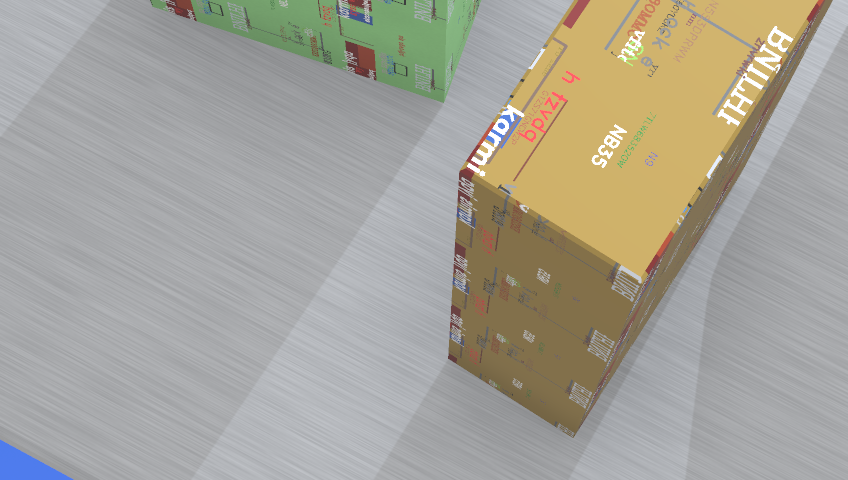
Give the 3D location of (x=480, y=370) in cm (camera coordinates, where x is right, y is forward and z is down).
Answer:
(1.5, 52.6, 3.4)

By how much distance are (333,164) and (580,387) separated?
0.375 feet

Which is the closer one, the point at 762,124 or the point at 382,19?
the point at 762,124

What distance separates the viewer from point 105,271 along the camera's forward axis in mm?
544

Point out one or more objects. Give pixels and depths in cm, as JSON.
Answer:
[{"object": "box", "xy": [608, 184], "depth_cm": 36.9}]

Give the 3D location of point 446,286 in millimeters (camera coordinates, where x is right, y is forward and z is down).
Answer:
(6, 543, 12)

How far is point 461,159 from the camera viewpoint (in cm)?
55.2

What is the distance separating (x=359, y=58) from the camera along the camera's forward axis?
0.544 m

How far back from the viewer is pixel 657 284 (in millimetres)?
443

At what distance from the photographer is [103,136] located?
0.554 metres

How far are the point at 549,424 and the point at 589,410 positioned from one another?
0.052 ft

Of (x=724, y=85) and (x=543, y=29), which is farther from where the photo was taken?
(x=543, y=29)

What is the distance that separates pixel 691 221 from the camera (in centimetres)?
41.1

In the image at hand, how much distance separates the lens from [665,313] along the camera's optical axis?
54.2cm

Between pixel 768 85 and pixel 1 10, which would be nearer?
pixel 768 85

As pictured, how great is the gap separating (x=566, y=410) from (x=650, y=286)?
101 millimetres

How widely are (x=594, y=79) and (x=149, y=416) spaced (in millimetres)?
206

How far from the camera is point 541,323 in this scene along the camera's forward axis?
0.438m
